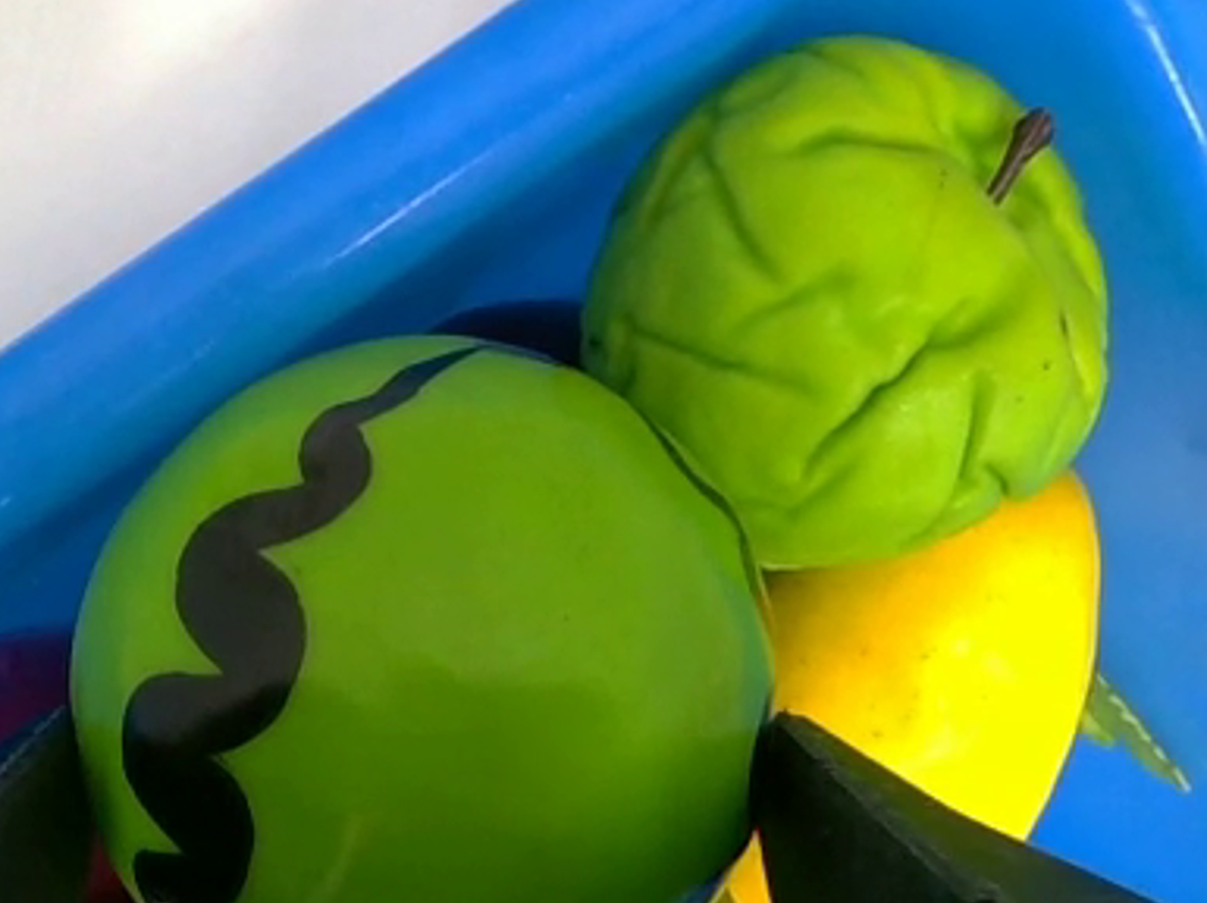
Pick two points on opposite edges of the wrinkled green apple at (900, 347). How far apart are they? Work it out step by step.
Physical size ≈ 6.3 cm
Edge pixels: (694, 111), (1028, 493)
Size in pixels = √((1028 − 694)² + (493 − 111)²) = 507 px
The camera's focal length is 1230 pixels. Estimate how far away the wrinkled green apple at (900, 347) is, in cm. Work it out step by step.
Depth = focal length × physical size ÷ size in pixels = 1230 × 6.3 ÷ 507 = 15.3 cm
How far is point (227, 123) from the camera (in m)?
0.248
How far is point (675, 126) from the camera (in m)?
0.154
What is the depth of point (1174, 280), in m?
0.162
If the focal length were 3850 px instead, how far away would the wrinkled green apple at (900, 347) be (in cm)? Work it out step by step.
Depth = focal length × physical size ÷ size in pixels = 3850 × 6.3 ÷ 507 = 47.8 cm
